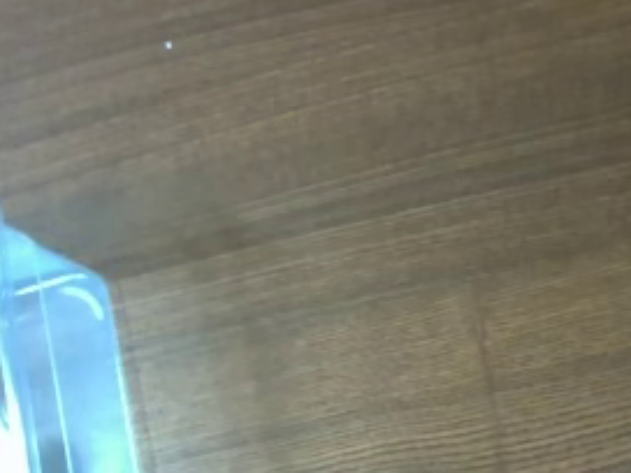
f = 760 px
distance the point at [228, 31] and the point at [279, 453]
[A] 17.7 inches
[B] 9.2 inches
[B]
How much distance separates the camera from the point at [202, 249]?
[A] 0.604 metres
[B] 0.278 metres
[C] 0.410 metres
[C]
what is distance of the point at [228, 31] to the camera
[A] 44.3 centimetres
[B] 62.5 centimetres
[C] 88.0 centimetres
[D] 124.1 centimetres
[A]
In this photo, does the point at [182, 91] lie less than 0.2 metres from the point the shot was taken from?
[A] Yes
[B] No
[B]
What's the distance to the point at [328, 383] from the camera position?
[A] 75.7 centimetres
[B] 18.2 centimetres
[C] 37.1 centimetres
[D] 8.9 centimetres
[C]
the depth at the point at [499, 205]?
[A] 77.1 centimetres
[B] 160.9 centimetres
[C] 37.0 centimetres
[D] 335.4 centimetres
[C]
